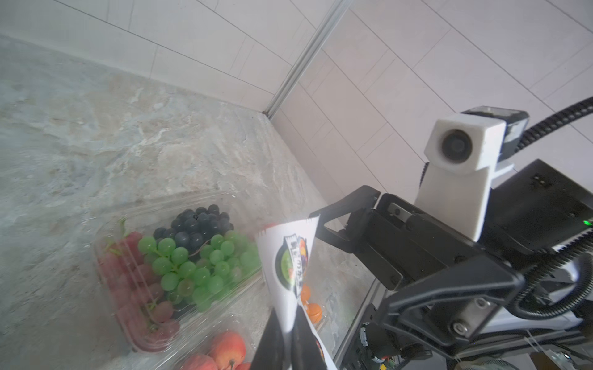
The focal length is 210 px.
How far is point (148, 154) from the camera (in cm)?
37.1
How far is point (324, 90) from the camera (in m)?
0.742
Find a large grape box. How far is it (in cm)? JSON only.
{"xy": [174, 278], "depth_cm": 23.1}
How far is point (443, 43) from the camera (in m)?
0.542
